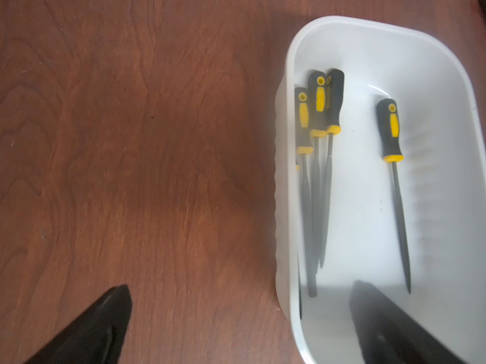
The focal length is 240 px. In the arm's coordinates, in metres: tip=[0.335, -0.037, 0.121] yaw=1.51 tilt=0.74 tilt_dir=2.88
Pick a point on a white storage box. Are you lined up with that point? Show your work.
White storage box: pixel (393, 61)
Spot straight below the gripper: (221, 251)
Error right in the picture ≈ 0.174 m
Error up in the picture ≈ 0.174 m
Picture right, in the arm's axes = (cos(yaw), sin(yaw)) = (cos(1.51), sin(1.51)) = (0.061, 0.998)
Picture up, in the arm's axes = (-sin(yaw), cos(yaw)) = (-0.998, 0.061)
Move = error right × picture right + error up × picture up = 0.174 × (0.061, 0.998) + 0.174 × (-0.998, 0.061) = (-0.163, 0.184) m
New position = tip + move = (0.335, -0.037) + (-0.163, 0.184) = (0.172, 0.147) m
Distance to move = √((-0.163)² + 0.184²) = 0.246 m
Lined up (within 0.02 m)? 0.246 ≥ 0.02, so no
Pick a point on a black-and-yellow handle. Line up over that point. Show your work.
Black-and-yellow handle: pixel (386, 109)
Spot straight below the gripper: (221, 251)
Error right in the picture ≈ 0.169 m
Error up in the picture ≈ 0.130 m
Picture right, in the arm's axes = (cos(yaw), sin(yaw)) = (cos(1.51), sin(1.51)) = (0.061, 0.998)
Picture up, in the arm's axes = (-sin(yaw), cos(yaw)) = (-0.998, 0.061)
Move = error right × picture right + error up × picture up = 0.169 × (0.061, 0.998) + 0.130 × (-0.998, 0.061) = (-0.119, 0.177) m
New position = tip + move = (0.335, -0.037) + (-0.119, 0.177) = (0.216, 0.140) m
Distance to move = √((-0.119)² + 0.177²) = 0.213 m
Already lined up (within 0.02 m)? 0.213 ≥ 0.02, so no
